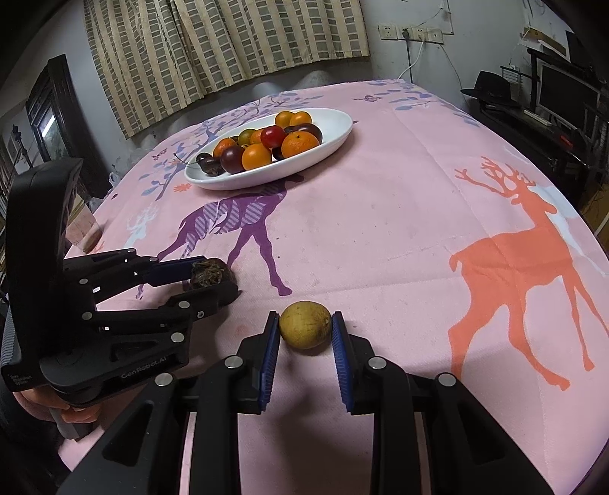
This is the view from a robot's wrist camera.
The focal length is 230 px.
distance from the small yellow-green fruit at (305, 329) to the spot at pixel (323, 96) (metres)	0.636
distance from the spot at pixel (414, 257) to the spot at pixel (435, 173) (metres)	0.119
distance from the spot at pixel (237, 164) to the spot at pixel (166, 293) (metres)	0.180
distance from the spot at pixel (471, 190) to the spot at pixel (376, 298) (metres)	0.150
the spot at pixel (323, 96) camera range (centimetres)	52.6
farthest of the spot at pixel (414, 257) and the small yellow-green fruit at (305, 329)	spot at pixel (414, 257)
